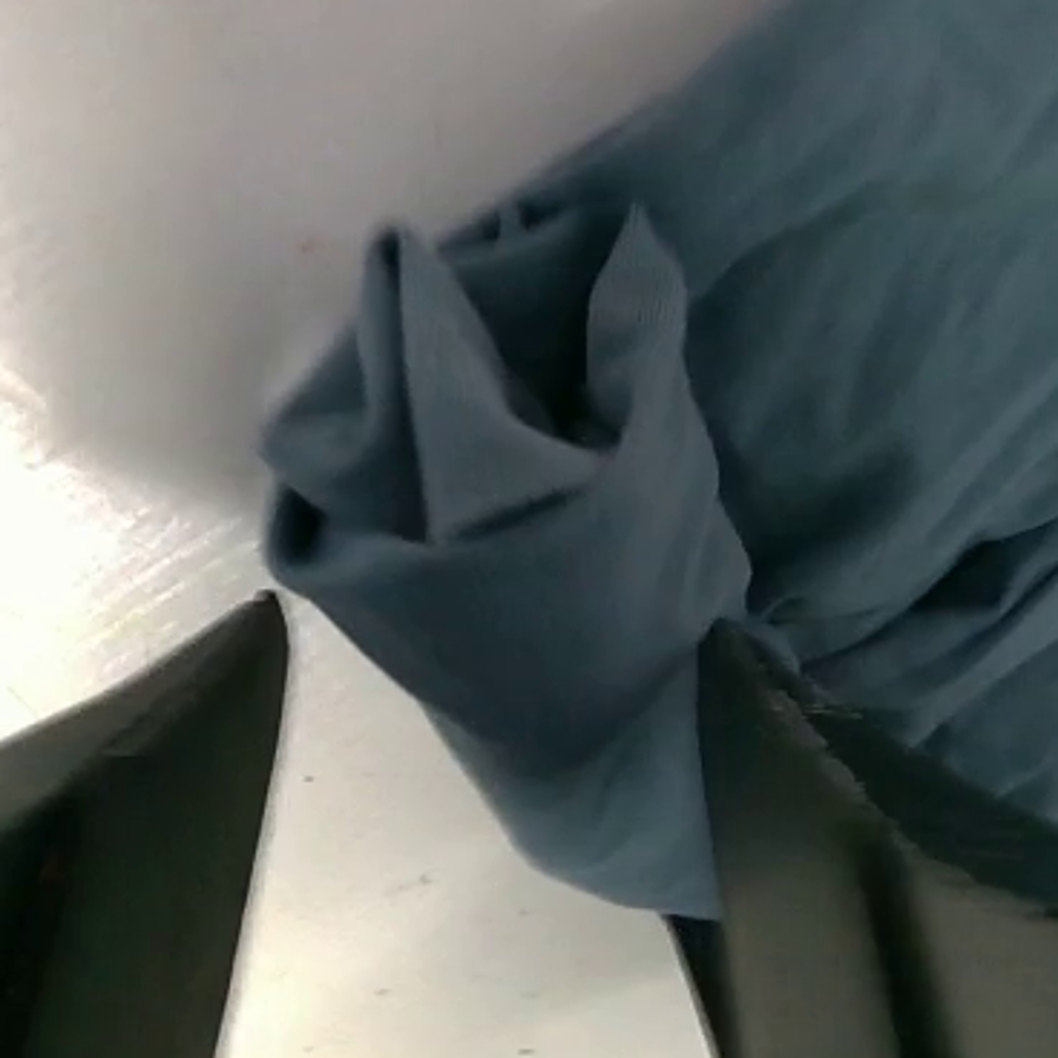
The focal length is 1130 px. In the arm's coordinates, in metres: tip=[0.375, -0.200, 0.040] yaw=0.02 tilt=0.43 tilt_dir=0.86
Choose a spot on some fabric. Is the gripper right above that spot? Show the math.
Fabric: at (984, 349)
Going straight down, the gripper lands at: (491, 635)
Gap right in the picture ≈ 0.079 m
Gap up in the picture ≈ 0.026 m
Picture right, in the arm's axes = (cos(yaw), sin(yaw)) = (cos(0.02), sin(0.02)) = (1.000, 0.020)
Picture up, in the arm's axes = (-sin(yaw), cos(yaw)) = (-0.020, 1.000)
Move = gap right · picture right + gap up · picture up = 0.079 · (1.000, 0.020) + 0.026 · (-0.020, 1.000) = (0.078, 0.028) m
Goal = tip + move = (0.375, -0.200) + (0.078, 0.028) = (0.453, -0.172) m
Distance to move = √(0.078² + 0.028²) = 0.083 m
Lined up (within 0.02 m)? 0.083 ≥ 0.02, so no
